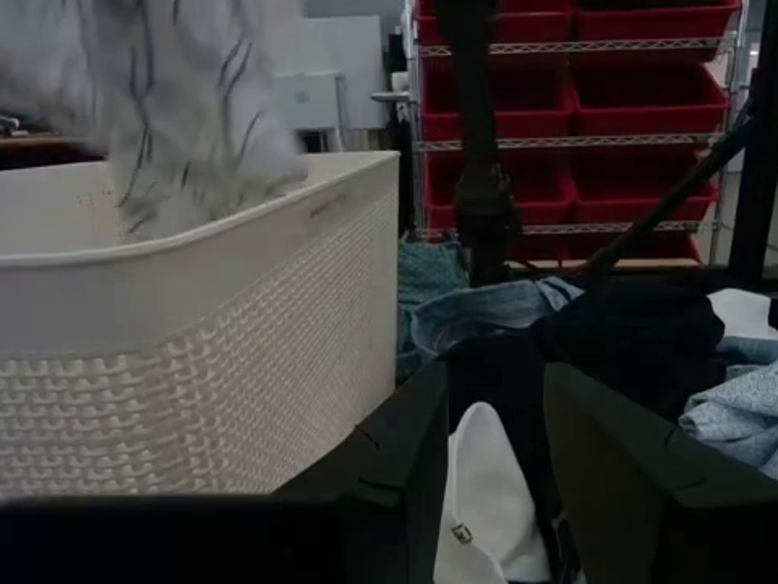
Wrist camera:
Prompt: If you covered the half of the photo that doesn't show the part of the white bin at (164, 365), which half would stay visible, right or left?
Response: left

Prompt: From the viewpoint of someone looking out from the camera, is the white bin at (164, 365) on their right or left?
Response: left

